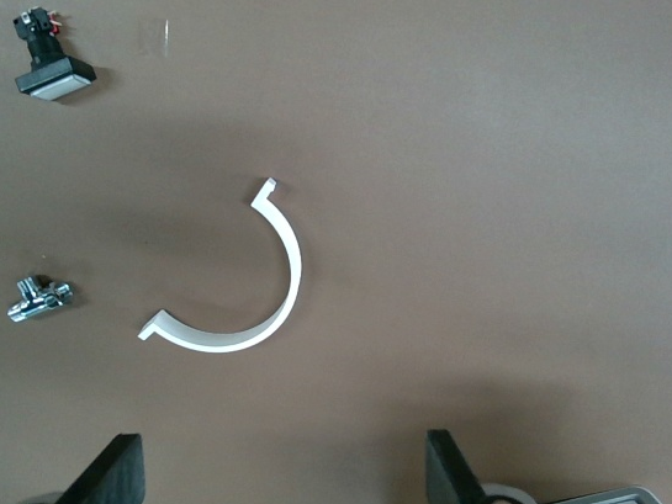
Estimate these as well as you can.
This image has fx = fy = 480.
### What's the camera depth reading for pixel (95, 304)?
A) 1.283 metres
B) 2.174 metres
C) 0.447 metres
D) 0.758 metres
C) 0.447 metres

### What's the camera depth reading for pixel (333, 354)?
A) 0.213 metres
B) 0.464 metres
B) 0.464 metres

### What's the camera depth reading for pixel (545, 498)?
A) 0.515 metres
B) 0.122 metres
C) 0.251 metres
A) 0.515 metres

### What's the camera depth reading for pixel (636, 475)?
A) 0.334 metres
B) 0.766 metres
C) 0.506 metres
D) 1.159 metres
C) 0.506 metres

